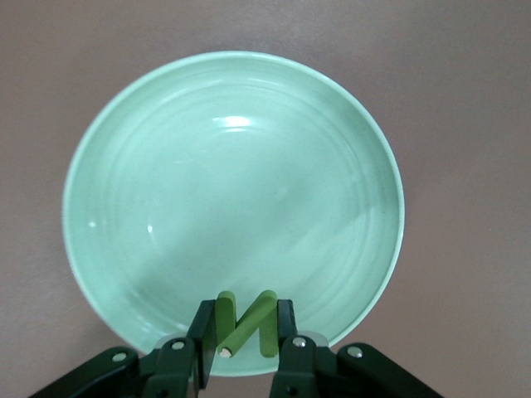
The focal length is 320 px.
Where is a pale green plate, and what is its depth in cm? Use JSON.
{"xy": [167, 208], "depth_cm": 20.4}
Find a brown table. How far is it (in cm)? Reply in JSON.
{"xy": [465, 99], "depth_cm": 20.5}
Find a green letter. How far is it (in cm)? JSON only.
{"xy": [246, 324], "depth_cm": 15.2}
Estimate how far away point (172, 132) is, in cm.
19.2
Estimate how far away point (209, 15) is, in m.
0.182
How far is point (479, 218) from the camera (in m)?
0.226
